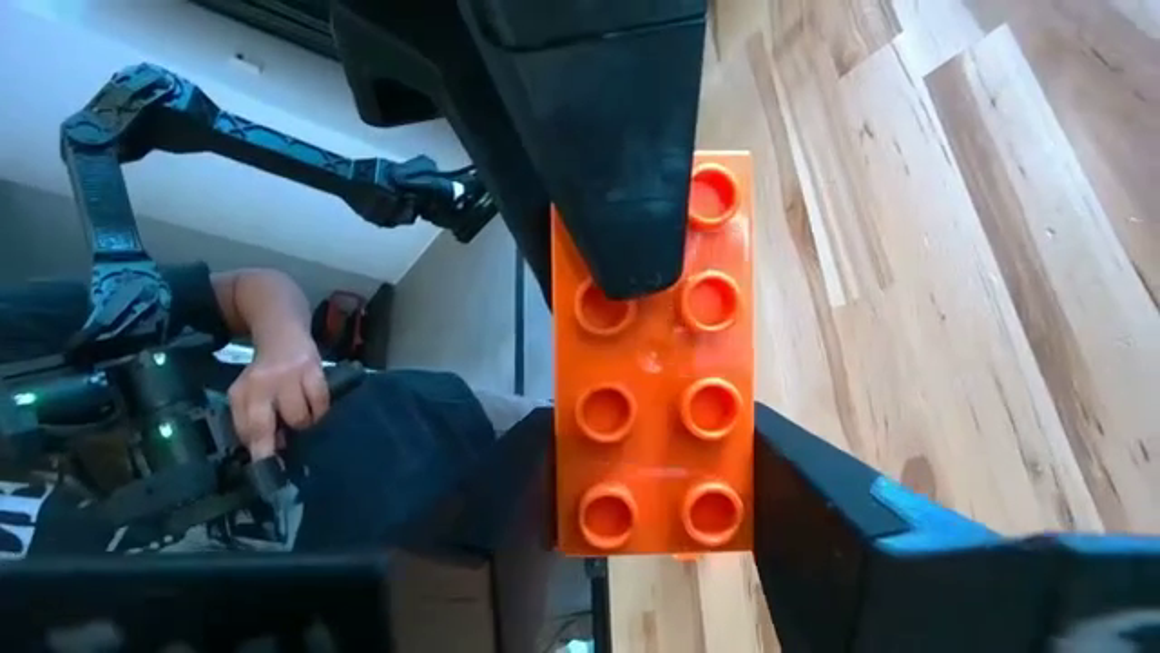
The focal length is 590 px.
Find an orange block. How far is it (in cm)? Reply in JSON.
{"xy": [655, 352], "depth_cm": 8.9}
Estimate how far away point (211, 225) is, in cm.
358.4
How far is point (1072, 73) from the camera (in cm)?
28.0
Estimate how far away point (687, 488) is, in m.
0.090
